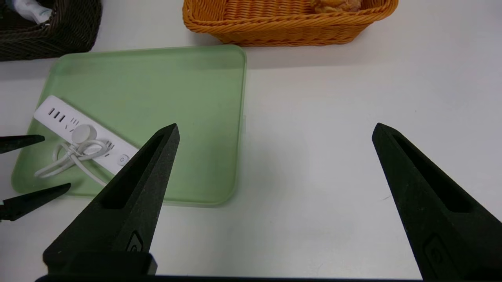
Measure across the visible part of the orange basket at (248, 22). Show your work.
Real span ≈ 25.9 cm
Edges: (184, 23), (372, 23)
Span in pixels = 372 − 184 = 188 px
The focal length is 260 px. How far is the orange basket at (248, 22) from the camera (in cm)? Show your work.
Depth = focal length × real span ÷ span in pixels = 260 × 25.9 ÷ 188 = 35.8 cm
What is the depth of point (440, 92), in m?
0.362
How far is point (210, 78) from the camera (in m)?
0.429
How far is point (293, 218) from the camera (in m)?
0.336
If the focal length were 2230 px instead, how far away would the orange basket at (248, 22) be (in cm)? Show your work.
Depth = focal length × real span ÷ span in pixels = 2230 × 25.9 ÷ 188 = 307.2 cm
